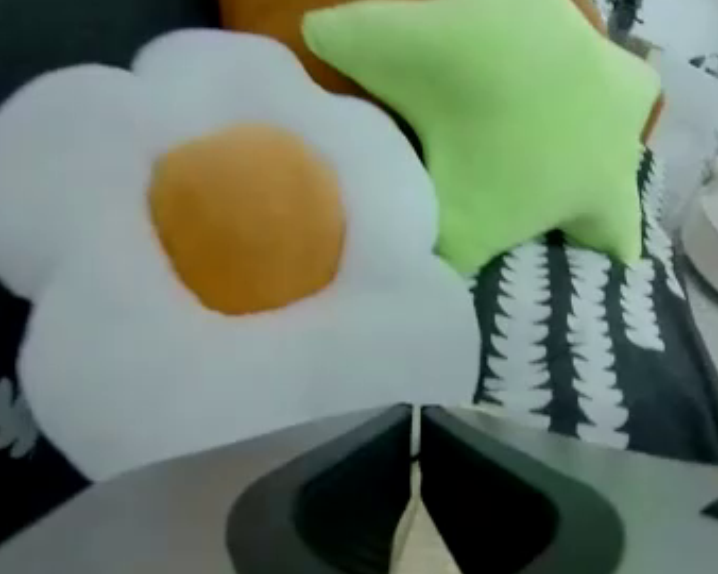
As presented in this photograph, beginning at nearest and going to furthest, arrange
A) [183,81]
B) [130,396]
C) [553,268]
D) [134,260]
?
[130,396] < [134,260] < [183,81] < [553,268]

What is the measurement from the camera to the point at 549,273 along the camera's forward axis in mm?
259

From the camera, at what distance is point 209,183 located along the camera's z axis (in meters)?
0.17

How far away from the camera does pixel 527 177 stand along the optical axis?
0.713ft

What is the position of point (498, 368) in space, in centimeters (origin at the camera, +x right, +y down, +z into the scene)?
(9.6, 6.0, 21.1)

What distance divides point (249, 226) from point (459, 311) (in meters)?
0.14

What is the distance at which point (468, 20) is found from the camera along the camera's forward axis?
0.579ft

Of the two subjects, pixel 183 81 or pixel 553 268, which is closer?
pixel 183 81

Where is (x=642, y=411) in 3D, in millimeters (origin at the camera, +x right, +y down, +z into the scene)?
(202, 98, 175)

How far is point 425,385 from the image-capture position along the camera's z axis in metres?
0.17

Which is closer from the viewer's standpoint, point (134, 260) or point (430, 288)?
point (134, 260)

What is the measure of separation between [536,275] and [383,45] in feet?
0.76

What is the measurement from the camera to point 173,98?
0.597ft

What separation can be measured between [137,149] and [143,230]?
0.05 m

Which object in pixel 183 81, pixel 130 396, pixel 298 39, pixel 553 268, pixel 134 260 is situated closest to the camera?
pixel 130 396

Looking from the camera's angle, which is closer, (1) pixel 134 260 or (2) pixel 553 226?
(1) pixel 134 260

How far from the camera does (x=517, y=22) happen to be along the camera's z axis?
0.17 meters

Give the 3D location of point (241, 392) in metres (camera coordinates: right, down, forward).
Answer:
(-0.053, 0.047, 0.142)

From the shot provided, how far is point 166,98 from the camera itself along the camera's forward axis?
0.590 ft

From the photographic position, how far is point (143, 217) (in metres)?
0.16

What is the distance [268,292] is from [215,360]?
0.04 metres

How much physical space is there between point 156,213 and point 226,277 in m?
0.05

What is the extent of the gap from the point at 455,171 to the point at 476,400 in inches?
6.57
